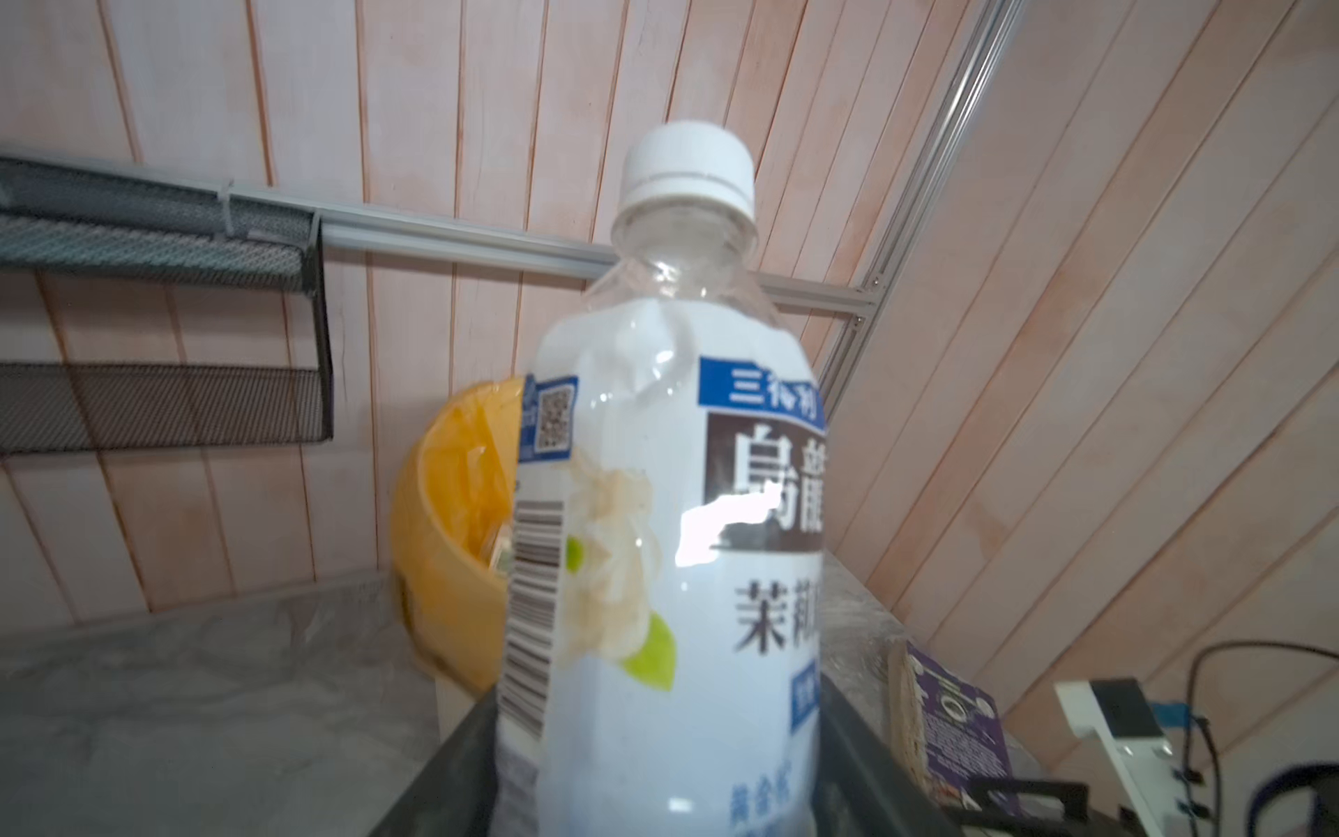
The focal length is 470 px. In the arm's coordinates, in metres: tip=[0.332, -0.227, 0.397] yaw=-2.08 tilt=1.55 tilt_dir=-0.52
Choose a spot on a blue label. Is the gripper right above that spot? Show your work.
Blue label: at (736, 385)
Where the gripper would land: (652, 703)
Gap right in the picture ≈ -0.002 m
Gap up in the picture ≈ 0.007 m
Picture right, in the arm's axes = (cos(yaw), sin(yaw)) = (cos(-2.08), sin(-2.08)) = (-0.487, -0.873)
Picture up, in the arm's axes = (-sin(yaw), cos(yaw)) = (0.873, -0.487)
Move = gap right × picture right + gap up × picture up = -0.002 × (-0.487, -0.873) + 0.007 × (0.873, -0.487) = (0.007, -0.002) m
Goal = tip + move = (0.332, -0.227) + (0.007, -0.002) = (0.339, -0.229) m
Distance to move = √(0.007² + (-0.002)²) = 0.007 m
Lined up (within 0.02 m)? 0.007 < 0.02, so yes
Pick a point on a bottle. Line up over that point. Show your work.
Bottle: at (657, 687)
Where the gripper would land: (652, 703)
Gap right in the picture ≈ -0.007 m
Gap up in the picture ≈ -0.019 m (as if seen from straight overhead; perspective puts the point's pixel above the landing spot)
Picture right, in the arm's axes = (cos(yaw), sin(yaw)) = (cos(-2.08), sin(-2.08)) = (-0.487, -0.873)
Picture up, in the arm's axes = (-sin(yaw), cos(yaw)) = (0.873, -0.487)
Move = gap right × picture right + gap up × picture up = -0.007 × (-0.487, -0.873) + (-0.019) × (0.873, -0.487) = (-0.013, 0.015) m
Goal = tip + move = (0.332, -0.227) + (-0.013, 0.015) = (0.319, -0.212) m
Distance to move = √((-0.013)² + 0.015²) = 0.01985 m
Lined up to begin with (within 0.02 m)? 0.01985 < 0.02, so yes
